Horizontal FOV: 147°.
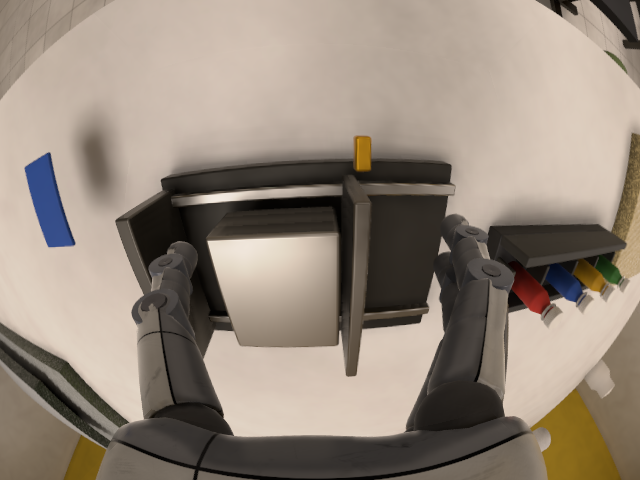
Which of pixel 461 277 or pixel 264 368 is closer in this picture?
pixel 461 277

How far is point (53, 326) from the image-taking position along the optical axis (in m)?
0.325

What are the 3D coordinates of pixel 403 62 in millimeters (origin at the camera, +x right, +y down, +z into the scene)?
(68, -144, 159)

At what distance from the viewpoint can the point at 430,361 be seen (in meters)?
0.332

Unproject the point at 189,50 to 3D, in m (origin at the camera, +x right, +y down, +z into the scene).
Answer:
(-0.110, -0.160, 0.148)

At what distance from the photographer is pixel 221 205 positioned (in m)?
0.195

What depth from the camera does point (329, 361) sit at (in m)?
0.318

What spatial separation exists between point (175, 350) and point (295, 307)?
127 millimetres

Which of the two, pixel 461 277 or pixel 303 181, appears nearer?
pixel 461 277

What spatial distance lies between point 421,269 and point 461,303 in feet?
0.580

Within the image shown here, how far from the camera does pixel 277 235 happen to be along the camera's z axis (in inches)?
6.08

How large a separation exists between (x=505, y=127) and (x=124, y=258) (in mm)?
442

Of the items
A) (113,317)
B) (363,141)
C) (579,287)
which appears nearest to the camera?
(363,141)

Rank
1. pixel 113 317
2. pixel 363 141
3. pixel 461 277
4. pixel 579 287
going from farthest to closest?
pixel 113 317, pixel 579 287, pixel 363 141, pixel 461 277

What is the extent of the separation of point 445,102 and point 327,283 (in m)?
0.180

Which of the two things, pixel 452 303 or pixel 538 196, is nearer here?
pixel 452 303

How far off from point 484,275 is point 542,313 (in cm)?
18.8

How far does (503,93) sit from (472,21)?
7.5 cm

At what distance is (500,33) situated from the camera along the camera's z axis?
0.441 feet

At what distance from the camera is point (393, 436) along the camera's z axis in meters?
0.032

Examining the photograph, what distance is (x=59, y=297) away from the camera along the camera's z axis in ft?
0.909

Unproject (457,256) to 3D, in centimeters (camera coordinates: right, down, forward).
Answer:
(5.5, 0.7, 8.9)

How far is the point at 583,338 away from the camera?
1.296 ft
